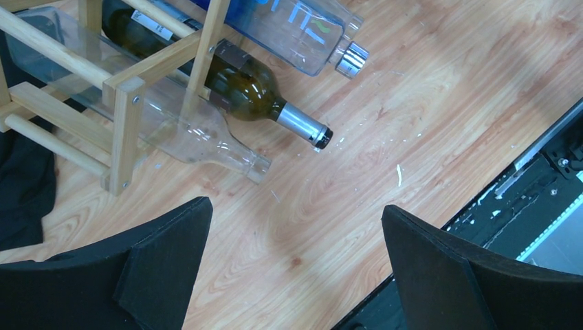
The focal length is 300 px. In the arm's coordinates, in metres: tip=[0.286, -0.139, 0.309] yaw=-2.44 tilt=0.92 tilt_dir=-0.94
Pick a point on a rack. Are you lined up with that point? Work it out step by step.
Rack: at (29, 101)
Where the gripper would land if lowered straight down: (278, 188)
Error right in the image ~ -0.228 m
Error up in the image ~ 0.077 m
Image right, in the arm's axes = (cos(yaw), sin(yaw)) = (cos(-2.44), sin(-2.44)) = (-0.764, -0.645)
Image up, in the arm's axes = (-sin(yaw), cos(yaw)) = (0.645, -0.764)
Move = error right * image right + error up * image up = -0.228 * (-0.764, -0.645) + 0.077 * (0.645, -0.764) = (0.224, 0.088) m
New position = tip + move = (0.286, -0.139) + (0.224, 0.088) = (0.510, -0.051) m
Distance to move = sqrt(0.224**2 + 0.088**2) = 0.241 m
Lined up (within 0.02 m)? 0.241 >= 0.02, so no
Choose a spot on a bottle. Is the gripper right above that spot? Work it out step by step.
Bottle: at (241, 80)
Where the gripper would land if lowered straight down: (278, 188)
Error right in the image ~ -0.047 m
Error up in the image ~ 0.121 m
Image right, in the arm's axes = (cos(yaw), sin(yaw)) = (cos(-2.44), sin(-2.44)) = (-0.764, -0.645)
Image up, in the arm's axes = (-sin(yaw), cos(yaw)) = (0.645, -0.764)
Move = error right * image right + error up * image up = -0.047 * (-0.764, -0.645) + 0.121 * (0.645, -0.764) = (0.114, -0.062) m
New position = tip + move = (0.286, -0.139) + (0.114, -0.062) = (0.400, -0.201) m
Distance to move = sqrt(0.114**2 + (-0.062)**2) = 0.130 m
Lined up (within 0.02 m)? 0.130 >= 0.02, so no
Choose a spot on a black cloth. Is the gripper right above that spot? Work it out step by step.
Black cloth: at (27, 159)
Where the gripper would land if lowered straight down: (278, 188)
Error right in the image ~ -0.327 m
Error up in the image ~ 0.031 m
Image right, in the arm's axes = (cos(yaw), sin(yaw)) = (cos(-2.44), sin(-2.44)) = (-0.764, -0.645)
Image up, in the arm's axes = (-sin(yaw), cos(yaw)) = (0.645, -0.764)
Move = error right * image right + error up * image up = -0.327 * (-0.764, -0.645) + 0.031 * (0.645, -0.764) = (0.270, 0.187) m
New position = tip + move = (0.286, -0.139) + (0.270, 0.187) = (0.556, 0.048) m
Distance to move = sqrt(0.270**2 + 0.187**2) = 0.328 m
Lined up (within 0.02 m)? 0.328 >= 0.02, so no
